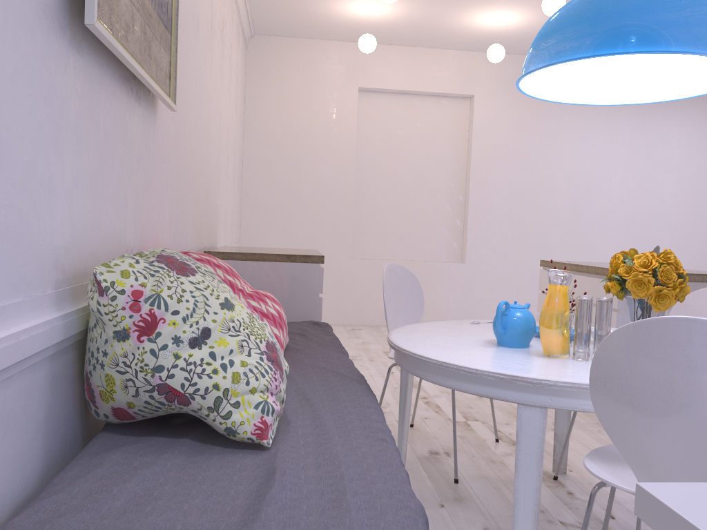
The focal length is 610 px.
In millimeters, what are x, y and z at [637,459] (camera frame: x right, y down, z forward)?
(609, 418, 1312)

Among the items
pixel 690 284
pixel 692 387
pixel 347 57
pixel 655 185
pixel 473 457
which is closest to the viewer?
pixel 692 387

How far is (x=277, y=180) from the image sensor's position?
6290mm

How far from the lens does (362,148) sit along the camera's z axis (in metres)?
6.50

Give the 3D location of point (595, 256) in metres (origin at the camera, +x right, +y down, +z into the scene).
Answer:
(2.65, -0.09, 6.70)

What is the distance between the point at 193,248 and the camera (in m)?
3.24

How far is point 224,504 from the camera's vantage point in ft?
3.60

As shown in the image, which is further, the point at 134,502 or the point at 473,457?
the point at 473,457

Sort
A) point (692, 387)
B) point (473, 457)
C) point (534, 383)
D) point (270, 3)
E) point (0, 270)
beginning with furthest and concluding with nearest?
point (270, 3)
point (473, 457)
point (534, 383)
point (692, 387)
point (0, 270)

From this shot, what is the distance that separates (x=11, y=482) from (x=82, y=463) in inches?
5.6

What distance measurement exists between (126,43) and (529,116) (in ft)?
18.5

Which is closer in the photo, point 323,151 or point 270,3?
point 270,3

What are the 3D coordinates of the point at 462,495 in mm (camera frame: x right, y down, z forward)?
(412, 875, 2320)

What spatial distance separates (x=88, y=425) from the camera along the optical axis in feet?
5.20

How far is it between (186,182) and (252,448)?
6.01ft

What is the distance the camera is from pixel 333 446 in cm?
140

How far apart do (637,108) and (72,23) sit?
657 cm

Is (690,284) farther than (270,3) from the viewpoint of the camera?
No

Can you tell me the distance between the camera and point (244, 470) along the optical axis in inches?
49.5

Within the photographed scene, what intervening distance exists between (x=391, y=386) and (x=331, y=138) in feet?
10.5

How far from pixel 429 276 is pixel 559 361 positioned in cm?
475

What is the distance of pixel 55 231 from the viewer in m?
1.31

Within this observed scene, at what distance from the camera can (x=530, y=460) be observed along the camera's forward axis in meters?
1.60
